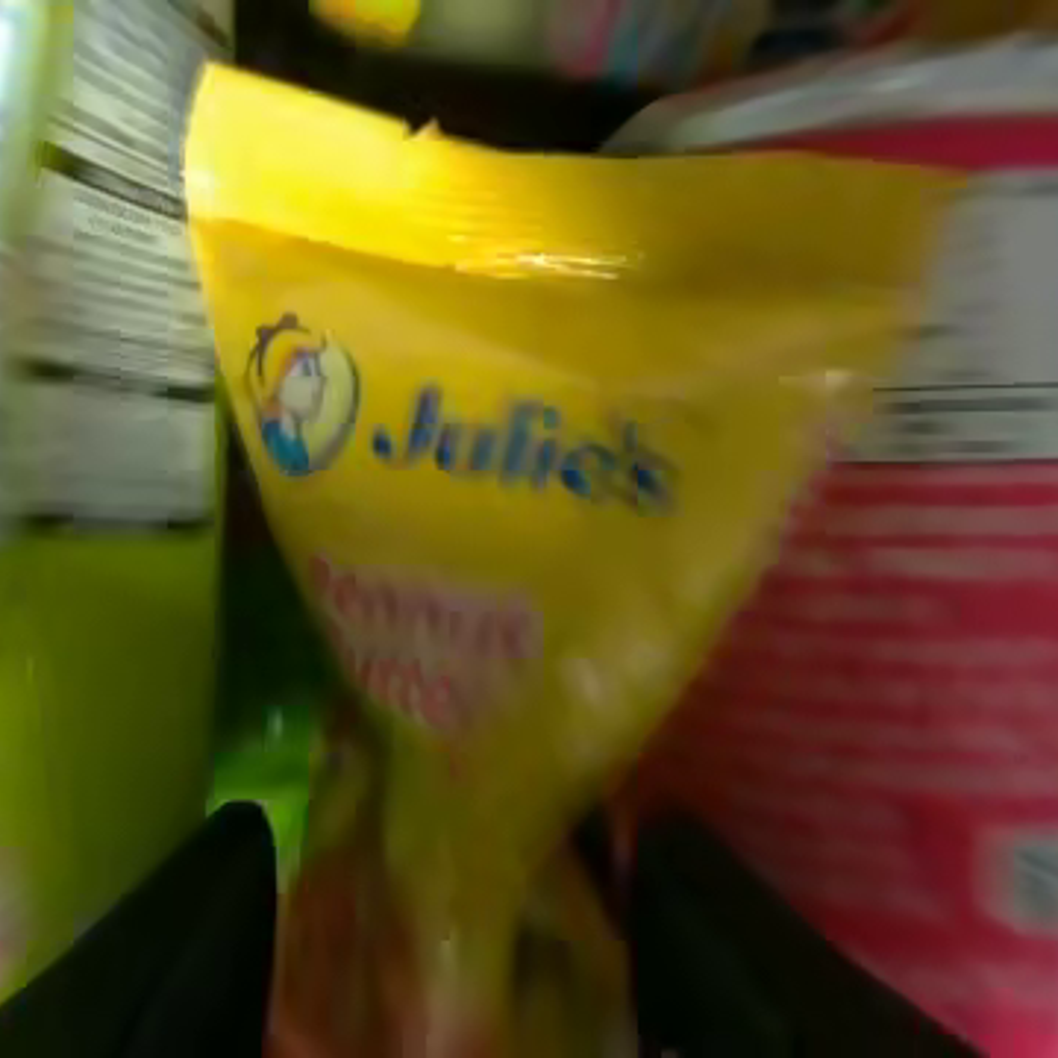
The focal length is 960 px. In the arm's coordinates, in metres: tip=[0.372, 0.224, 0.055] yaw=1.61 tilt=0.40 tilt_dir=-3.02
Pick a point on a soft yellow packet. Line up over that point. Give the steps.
Soft yellow packet: at (495, 504)
Spot straight below the gripper: (439, 875)
Offset right in the image: about 0.004 m
Offset up in the image: about 0.037 m
Image right, in the arm's axes = (cos(yaw), sin(yaw)) = (cos(1.61), sin(1.61)) = (-0.039, 0.999)
Image up, in the arm's axes = (-sin(yaw), cos(yaw)) = (-0.999, -0.039)
Move = offset right * image right + offset up * image up = 0.004 * (-0.039, 0.999) + 0.037 * (-0.999, -0.039) = (-0.037, 0.003) m
New position = tip + move = (0.372, 0.224) + (-0.037, 0.003) = (0.335, 0.227) m
Length of the move = sqrt((-0.037)^2 + 0.003^2) = 0.037 m
Already lined up (within 0.02 m)? 0.037 >= 0.02, so no
